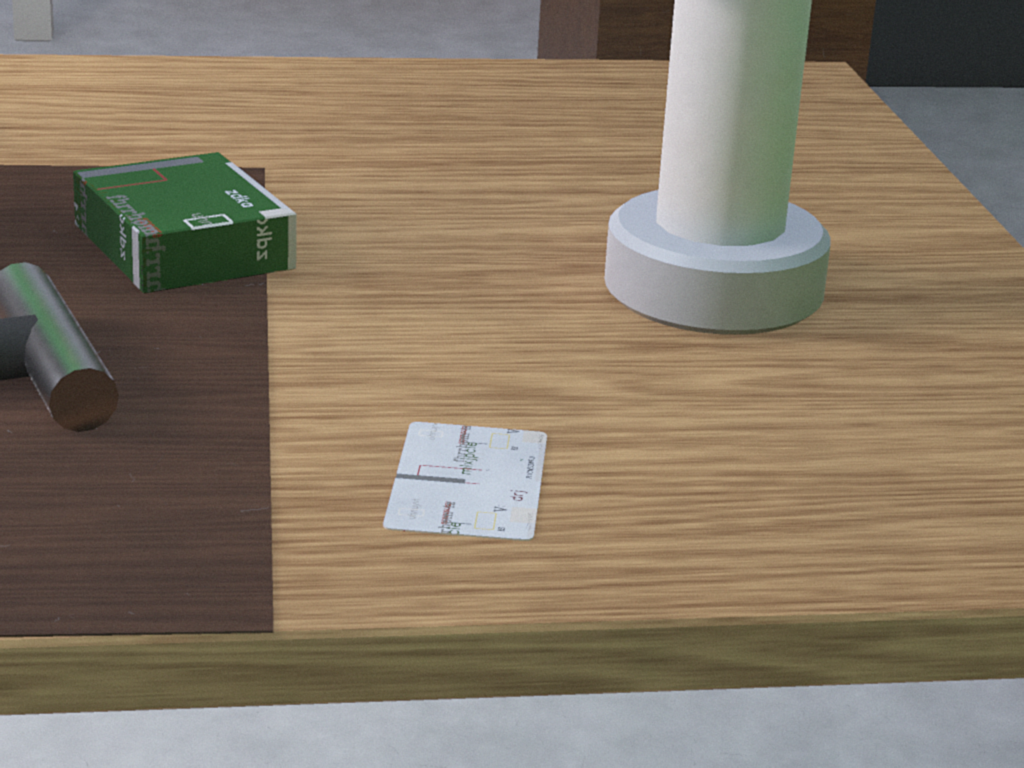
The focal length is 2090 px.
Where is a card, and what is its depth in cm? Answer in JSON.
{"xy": [468, 482], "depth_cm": 77.9}
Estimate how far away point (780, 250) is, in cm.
91.6
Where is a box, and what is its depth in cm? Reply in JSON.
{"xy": [184, 221], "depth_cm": 92.7}
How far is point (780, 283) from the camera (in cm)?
90.9
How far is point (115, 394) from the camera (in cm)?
79.9
